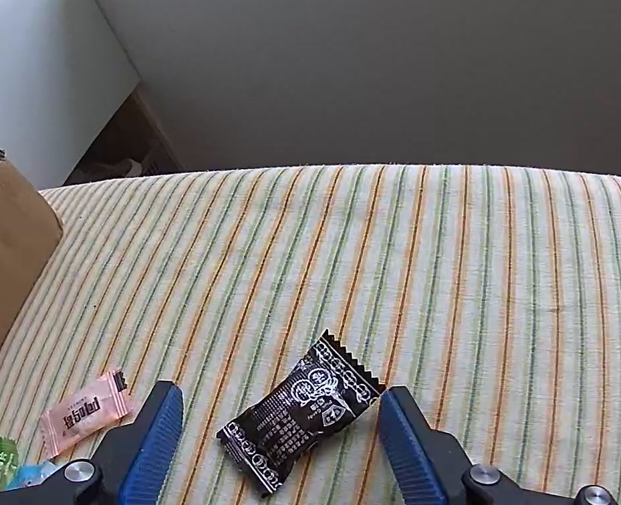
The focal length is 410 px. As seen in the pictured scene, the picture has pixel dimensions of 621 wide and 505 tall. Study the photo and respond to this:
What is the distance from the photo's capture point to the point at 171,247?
0.179 metres

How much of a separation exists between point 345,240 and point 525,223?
7.2cm

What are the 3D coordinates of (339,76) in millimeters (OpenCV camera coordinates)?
(46, -259, 569)

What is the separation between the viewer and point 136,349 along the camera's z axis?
0.495ft

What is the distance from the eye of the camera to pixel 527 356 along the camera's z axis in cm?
11.7

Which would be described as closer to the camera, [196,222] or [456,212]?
[456,212]

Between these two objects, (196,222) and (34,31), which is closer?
(196,222)

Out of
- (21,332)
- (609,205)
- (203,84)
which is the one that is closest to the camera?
(609,205)

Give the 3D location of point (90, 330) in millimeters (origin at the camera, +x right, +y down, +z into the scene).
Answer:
(-97, 34, 162)

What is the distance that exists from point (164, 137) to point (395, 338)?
72.0cm

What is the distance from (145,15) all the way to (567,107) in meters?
0.644

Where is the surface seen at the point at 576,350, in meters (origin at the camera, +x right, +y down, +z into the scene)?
(0.088, 0.030, 0.113)

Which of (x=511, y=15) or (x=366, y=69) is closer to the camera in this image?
(x=511, y=15)

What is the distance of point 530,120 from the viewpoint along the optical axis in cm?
54.1

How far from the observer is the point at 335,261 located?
15.5 centimetres

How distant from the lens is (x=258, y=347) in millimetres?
141

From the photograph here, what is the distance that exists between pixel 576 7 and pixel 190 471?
609 millimetres

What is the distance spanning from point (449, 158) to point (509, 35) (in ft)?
0.784

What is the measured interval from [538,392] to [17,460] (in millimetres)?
204

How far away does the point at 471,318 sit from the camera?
0.129 metres

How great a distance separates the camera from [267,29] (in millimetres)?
525

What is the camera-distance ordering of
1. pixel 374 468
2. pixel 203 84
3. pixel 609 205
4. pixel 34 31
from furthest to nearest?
pixel 203 84 > pixel 34 31 > pixel 609 205 > pixel 374 468

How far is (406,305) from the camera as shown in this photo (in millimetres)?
138
